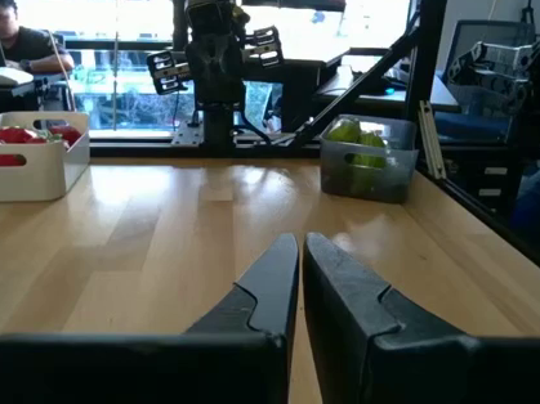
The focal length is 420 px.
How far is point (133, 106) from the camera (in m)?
3.437
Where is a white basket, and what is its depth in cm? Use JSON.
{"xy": [38, 180], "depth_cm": 55.6}
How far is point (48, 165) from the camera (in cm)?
55.3
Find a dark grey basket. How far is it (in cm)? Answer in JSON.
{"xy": [379, 184], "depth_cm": 59.7}
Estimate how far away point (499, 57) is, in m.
0.710
